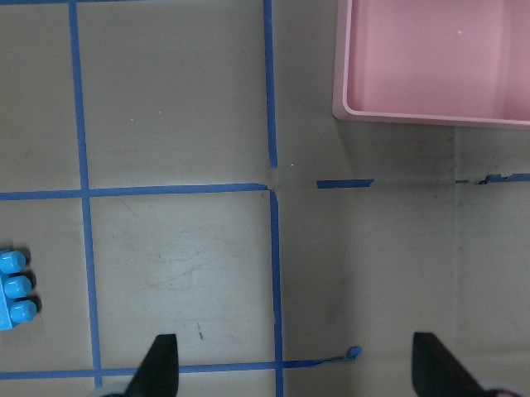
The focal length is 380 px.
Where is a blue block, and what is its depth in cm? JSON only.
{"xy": [17, 310], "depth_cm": 47.1}
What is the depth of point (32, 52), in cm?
47.4
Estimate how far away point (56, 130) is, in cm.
48.2
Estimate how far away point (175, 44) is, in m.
0.478
